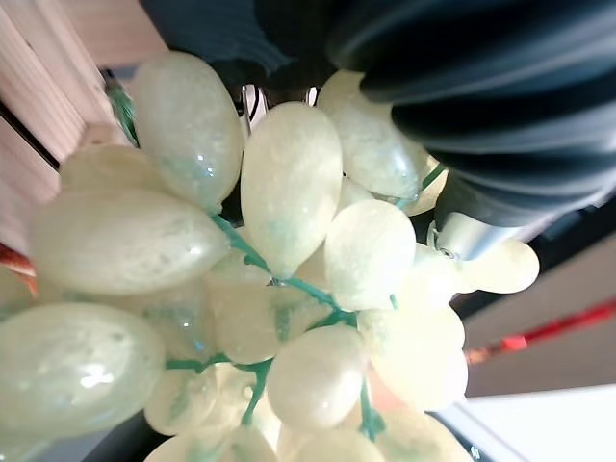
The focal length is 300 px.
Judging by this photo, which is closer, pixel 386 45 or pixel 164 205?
pixel 386 45

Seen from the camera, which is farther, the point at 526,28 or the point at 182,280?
the point at 182,280

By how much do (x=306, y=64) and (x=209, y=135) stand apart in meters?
0.03

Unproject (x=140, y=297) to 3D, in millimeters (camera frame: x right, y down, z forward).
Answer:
(-44, 12, 76)

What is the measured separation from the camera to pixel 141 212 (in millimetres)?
72

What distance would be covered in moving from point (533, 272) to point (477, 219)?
0.206 feet

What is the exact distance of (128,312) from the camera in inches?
2.93

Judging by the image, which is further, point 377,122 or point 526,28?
point 377,122

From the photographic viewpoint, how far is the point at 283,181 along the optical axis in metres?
0.07

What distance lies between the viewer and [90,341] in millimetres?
64

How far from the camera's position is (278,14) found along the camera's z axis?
54 mm

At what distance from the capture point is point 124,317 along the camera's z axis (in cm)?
7.2

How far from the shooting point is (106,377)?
0.06 meters

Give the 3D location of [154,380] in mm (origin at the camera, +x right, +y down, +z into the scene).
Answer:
(-39, 32, 74)

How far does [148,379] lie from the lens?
7.2cm

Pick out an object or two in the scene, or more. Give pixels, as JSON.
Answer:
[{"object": "grapes", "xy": [290, 192]}]

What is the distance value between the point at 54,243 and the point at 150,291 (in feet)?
0.07

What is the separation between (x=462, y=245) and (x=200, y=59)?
3.08 inches
